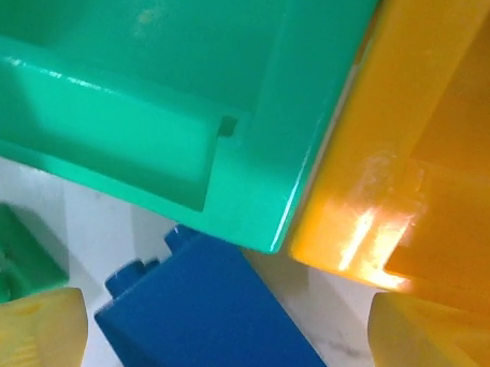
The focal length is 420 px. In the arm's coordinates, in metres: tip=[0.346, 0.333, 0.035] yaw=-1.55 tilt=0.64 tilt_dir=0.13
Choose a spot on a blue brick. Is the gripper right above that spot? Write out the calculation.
Blue brick: at (198, 329)
Where the gripper would land: (228, 313)
Gap right in the image ≈ -0.005 m
Gap up in the image ≈ -0.001 m
Image right, in the arm's axes = (cos(yaw), sin(yaw)) = (cos(-1.55), sin(-1.55)) = (0.021, -1.000)
Image up, in the arm's axes = (-sin(yaw), cos(yaw)) = (1.000, 0.021)
Move = gap right × image right + gap up × image up = -0.005 × (0.021, -1.000) + (-0.001) × (1.000, 0.021) = (-0.001, 0.005) m
Target = tip + move = (0.346, 0.333) + (-0.001, 0.005) = (0.345, 0.338) m
Length of the move = √((-0.001)² + 0.005²) = 0.005 m
Lined up (within 0.02 m)? 0.005 < 0.02, so yes
